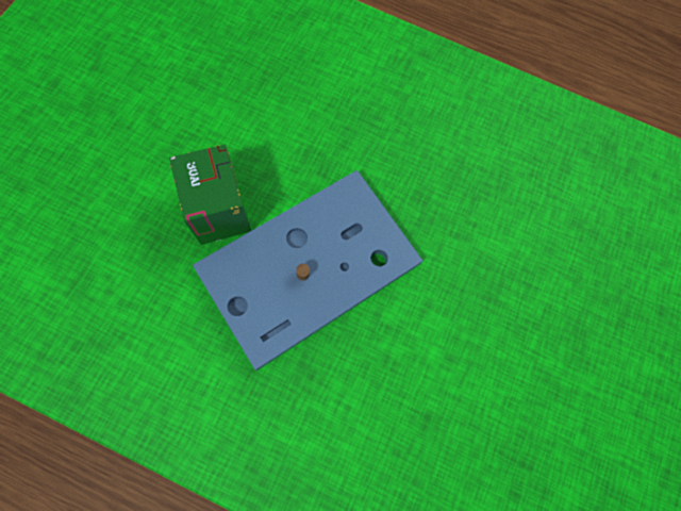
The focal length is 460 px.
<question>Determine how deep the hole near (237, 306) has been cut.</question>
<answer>1.1 cm</answer>
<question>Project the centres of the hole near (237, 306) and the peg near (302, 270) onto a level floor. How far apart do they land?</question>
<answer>6.7 cm</answer>
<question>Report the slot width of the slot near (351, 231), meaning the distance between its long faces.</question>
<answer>1.0 cm</answer>
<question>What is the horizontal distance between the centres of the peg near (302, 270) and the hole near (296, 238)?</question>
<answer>3.7 cm</answer>
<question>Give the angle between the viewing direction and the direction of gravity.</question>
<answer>17 deg</answer>
